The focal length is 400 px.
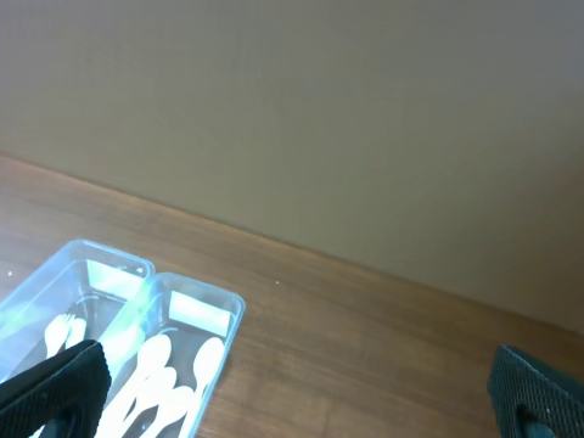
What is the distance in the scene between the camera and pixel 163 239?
0.720 metres

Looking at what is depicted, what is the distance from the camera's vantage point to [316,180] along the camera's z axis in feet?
2.205

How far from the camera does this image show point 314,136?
0.621 meters

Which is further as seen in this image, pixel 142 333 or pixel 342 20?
pixel 142 333

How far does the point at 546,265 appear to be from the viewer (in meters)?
0.670

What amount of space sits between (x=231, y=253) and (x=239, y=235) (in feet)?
0.173

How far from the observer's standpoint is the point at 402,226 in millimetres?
691

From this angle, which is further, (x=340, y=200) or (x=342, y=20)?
(x=340, y=200)

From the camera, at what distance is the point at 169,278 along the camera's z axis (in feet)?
1.756

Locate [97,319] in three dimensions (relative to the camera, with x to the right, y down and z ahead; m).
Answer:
(-0.279, 0.145, 0.570)

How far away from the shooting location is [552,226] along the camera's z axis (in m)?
0.620

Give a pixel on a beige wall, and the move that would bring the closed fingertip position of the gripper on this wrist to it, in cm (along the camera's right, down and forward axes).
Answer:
(338,108), offset (6.8, -19.8, 48.8)

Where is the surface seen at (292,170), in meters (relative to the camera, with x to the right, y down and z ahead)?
(0.001, -0.082, 0.671)

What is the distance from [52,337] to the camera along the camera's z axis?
0.533m

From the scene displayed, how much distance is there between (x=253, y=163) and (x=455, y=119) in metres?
0.327

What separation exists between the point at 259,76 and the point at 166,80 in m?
0.156

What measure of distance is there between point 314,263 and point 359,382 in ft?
0.787

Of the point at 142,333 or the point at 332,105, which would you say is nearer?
the point at 142,333
